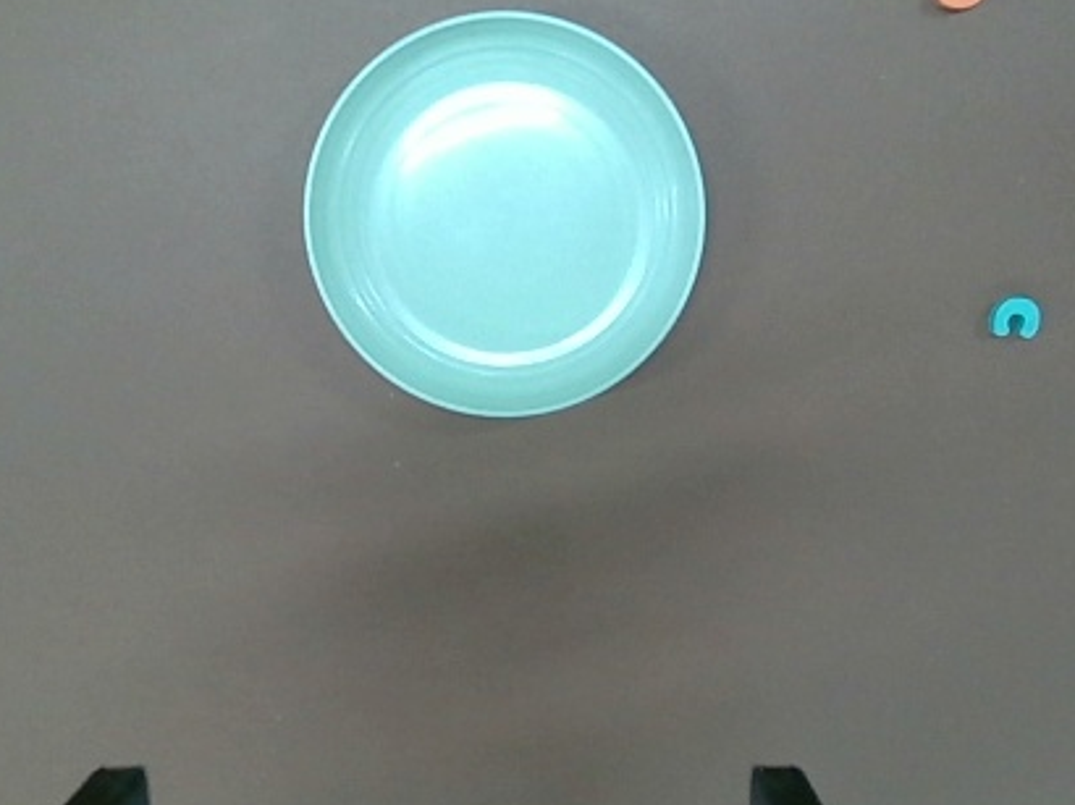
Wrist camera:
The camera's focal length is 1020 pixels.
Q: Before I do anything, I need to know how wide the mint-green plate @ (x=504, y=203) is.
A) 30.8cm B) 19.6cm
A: B)
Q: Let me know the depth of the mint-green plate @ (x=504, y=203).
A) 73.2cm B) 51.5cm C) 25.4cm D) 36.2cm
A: B)
